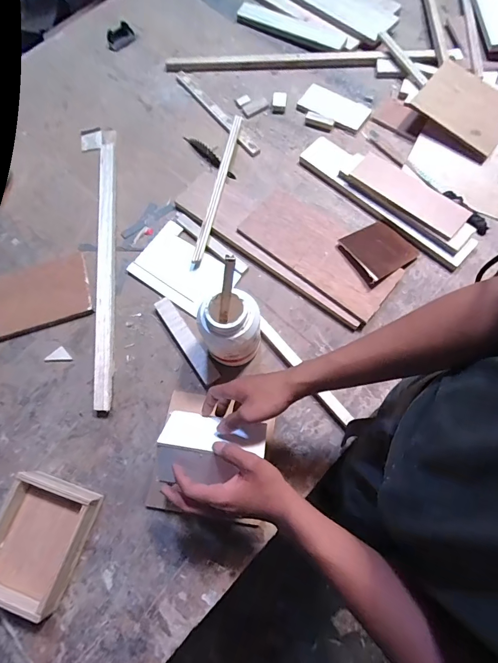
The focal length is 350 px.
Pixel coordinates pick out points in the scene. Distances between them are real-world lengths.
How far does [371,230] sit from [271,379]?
432 mm

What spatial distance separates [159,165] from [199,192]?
0.485ft

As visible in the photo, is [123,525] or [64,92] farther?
[64,92]

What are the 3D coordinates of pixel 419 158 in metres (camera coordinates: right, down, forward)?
(0.370, -0.375, 0.765)

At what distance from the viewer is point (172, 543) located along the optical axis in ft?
1.813

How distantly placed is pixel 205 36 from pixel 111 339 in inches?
35.29

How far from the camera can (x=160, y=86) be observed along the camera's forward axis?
0.904 m

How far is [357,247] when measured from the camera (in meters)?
0.668

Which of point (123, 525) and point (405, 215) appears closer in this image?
point (123, 525)

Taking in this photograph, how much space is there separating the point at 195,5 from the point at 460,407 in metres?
1.296

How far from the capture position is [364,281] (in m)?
0.659

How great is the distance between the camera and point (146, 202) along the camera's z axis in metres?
0.793

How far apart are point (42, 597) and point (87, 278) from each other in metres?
0.523

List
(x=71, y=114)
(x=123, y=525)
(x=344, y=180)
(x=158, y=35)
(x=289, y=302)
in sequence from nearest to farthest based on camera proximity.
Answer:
(x=123, y=525)
(x=289, y=302)
(x=344, y=180)
(x=71, y=114)
(x=158, y=35)

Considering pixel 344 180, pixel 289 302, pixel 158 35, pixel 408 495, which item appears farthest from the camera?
pixel 158 35

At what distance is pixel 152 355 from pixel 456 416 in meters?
0.503

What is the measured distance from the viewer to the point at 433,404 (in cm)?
35.6

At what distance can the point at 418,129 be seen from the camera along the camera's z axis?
78.5 cm

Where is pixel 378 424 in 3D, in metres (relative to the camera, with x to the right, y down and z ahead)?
(0.159, 0.115, 0.436)

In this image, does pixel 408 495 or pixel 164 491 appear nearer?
pixel 408 495

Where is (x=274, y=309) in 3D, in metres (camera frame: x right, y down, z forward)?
(0.050, -0.042, 0.680)

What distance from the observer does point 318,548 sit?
381mm

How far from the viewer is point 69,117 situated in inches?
34.18
